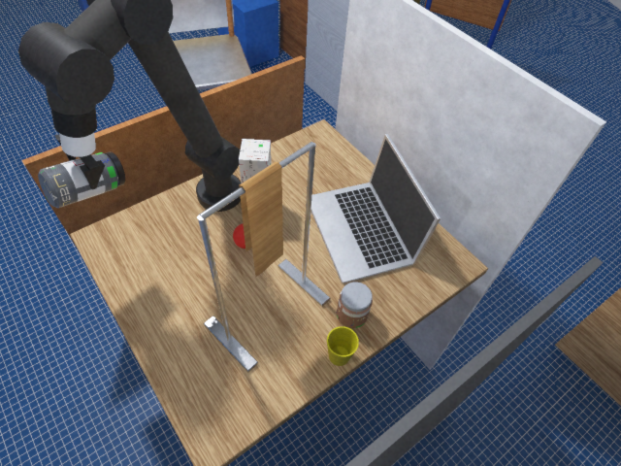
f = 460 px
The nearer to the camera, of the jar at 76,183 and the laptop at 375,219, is the jar.
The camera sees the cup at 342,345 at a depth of 3 ft.
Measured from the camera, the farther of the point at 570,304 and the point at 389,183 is the point at 570,304.
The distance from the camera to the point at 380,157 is 4 ft.
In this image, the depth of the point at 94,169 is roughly 3 ft.
